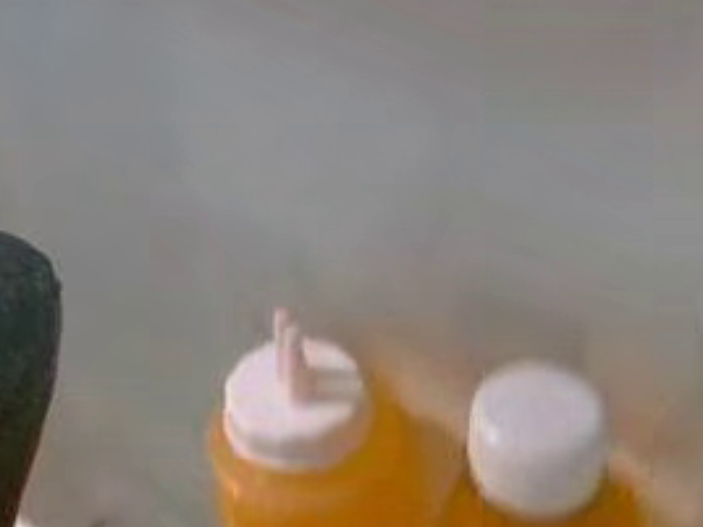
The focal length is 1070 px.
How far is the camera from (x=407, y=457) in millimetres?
266

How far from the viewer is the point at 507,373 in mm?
225

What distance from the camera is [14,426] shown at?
8.7cm

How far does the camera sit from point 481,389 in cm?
22.5

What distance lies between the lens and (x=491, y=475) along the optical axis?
223 millimetres

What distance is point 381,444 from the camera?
0.861ft

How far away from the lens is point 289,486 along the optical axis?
0.867ft
